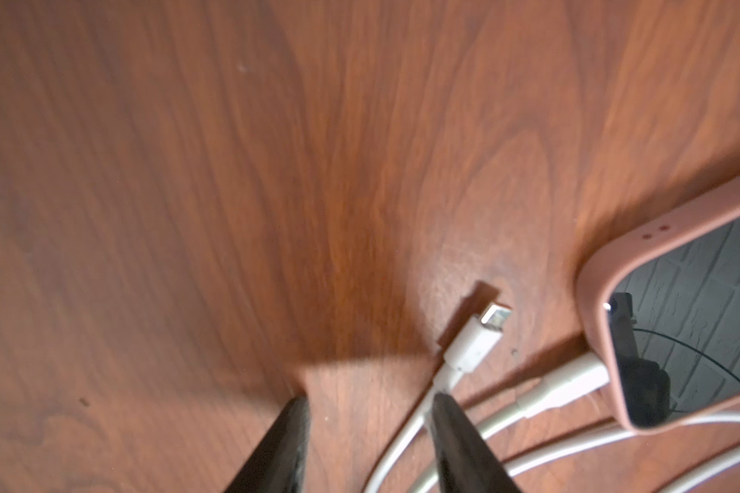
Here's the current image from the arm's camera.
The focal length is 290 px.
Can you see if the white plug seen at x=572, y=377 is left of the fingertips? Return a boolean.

False

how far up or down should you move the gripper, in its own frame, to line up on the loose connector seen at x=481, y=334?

2.5cm up

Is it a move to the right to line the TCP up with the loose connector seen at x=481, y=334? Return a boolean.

True

